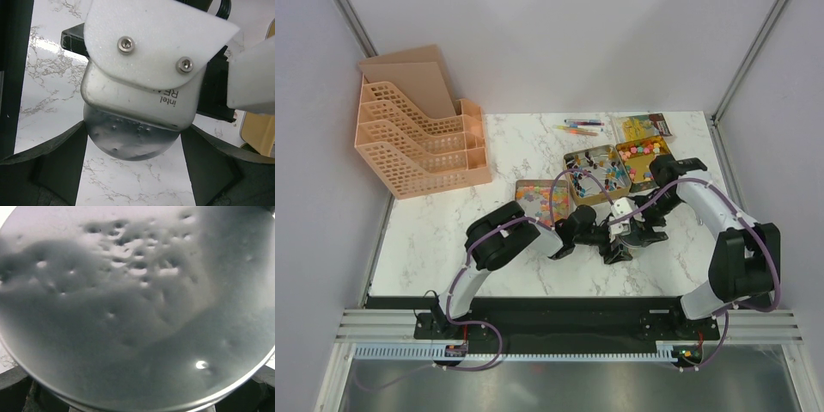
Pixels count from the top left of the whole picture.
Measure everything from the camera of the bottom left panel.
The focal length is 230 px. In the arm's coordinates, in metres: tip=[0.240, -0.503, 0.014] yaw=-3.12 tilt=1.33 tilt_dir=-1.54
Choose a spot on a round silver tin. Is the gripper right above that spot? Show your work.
Round silver tin: pixel (140, 289)
Spot straight below the gripper: (143, 342)
Error right in the image ≈ 0.002 m
Error up in the image ≈ -0.015 m, after correcting for the viewing angle (in raw pixels, the point is above the landing spot)
Image right, in the arm's axes = (cos(yaw), sin(yaw)) = (cos(-3.12), sin(-3.12)) = (-1.000, -0.022)
Image up, in the arm's axes = (-sin(yaw), cos(yaw)) = (0.022, -1.000)
Move = error right × image right + error up × image up = 0.002 × (-1.000, -0.022) + (-0.015) × (0.022, -1.000) = (-0.002, 0.015) m
New position = tip + move = (0.240, -0.503) + (-0.002, 0.015) = (0.238, -0.488) m
Length of the move = √((-0.002)² + 0.015²) = 0.015 m
Lined up (within 0.02 m)? 0.015 < 0.02, so yes
